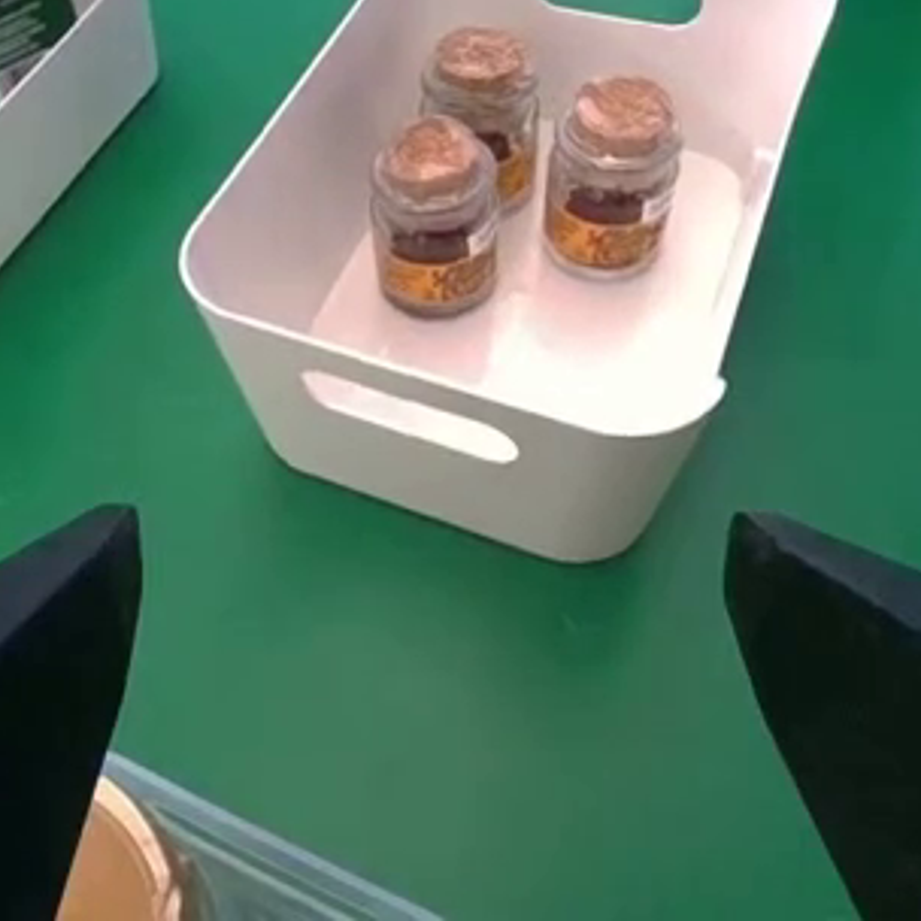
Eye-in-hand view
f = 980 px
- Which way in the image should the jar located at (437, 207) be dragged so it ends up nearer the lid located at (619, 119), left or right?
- Right.
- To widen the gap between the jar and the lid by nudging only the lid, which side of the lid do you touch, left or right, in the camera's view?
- Left.
